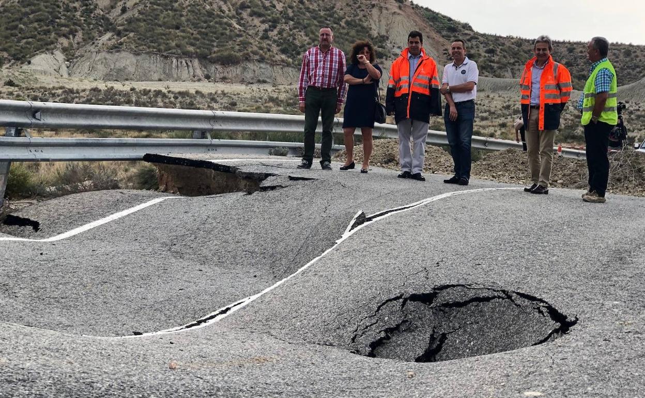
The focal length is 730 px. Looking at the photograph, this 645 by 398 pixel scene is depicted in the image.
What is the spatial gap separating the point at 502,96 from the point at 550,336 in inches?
2297

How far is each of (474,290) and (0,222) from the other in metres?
5.21

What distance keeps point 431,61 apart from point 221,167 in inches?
121

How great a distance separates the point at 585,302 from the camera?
4.49m

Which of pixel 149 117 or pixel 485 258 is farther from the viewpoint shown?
pixel 149 117

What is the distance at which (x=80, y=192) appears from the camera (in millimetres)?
8898

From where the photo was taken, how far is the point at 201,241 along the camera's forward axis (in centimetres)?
690

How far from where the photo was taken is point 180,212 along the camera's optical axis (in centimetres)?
776

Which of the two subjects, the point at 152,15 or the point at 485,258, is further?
the point at 152,15

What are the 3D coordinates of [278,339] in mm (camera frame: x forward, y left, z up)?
(4395, 264, -851)

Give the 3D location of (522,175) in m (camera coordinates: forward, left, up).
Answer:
(12.95, -3.57, 0.42)

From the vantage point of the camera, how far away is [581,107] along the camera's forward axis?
27.6ft

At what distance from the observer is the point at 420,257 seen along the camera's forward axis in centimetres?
556

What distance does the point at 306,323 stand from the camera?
4633 millimetres

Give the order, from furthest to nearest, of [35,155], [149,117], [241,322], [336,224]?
[149,117] → [35,155] → [336,224] → [241,322]

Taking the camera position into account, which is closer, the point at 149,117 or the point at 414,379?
the point at 414,379

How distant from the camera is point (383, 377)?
3650 mm

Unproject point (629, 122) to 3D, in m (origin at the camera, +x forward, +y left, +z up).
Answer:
(38.81, -16.37, 4.10)

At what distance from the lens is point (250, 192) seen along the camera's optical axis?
8.65m

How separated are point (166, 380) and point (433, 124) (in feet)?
85.5

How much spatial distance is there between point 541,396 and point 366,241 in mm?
3110

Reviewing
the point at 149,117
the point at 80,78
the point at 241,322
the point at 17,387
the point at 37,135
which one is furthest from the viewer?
the point at 80,78

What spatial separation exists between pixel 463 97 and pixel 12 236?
566 cm
